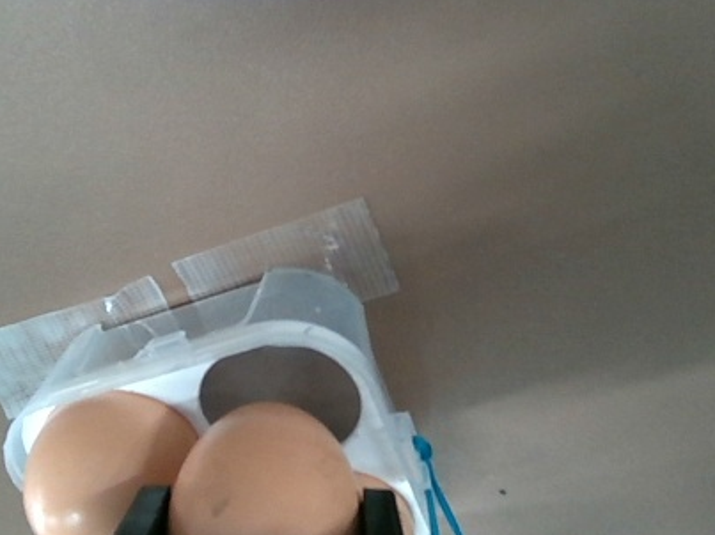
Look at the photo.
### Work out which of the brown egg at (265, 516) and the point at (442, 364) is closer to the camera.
brown egg at (265, 516)

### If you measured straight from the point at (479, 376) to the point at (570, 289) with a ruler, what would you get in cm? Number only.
3.8

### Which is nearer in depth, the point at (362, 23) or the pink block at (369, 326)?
not found

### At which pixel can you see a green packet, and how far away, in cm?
green packet not visible

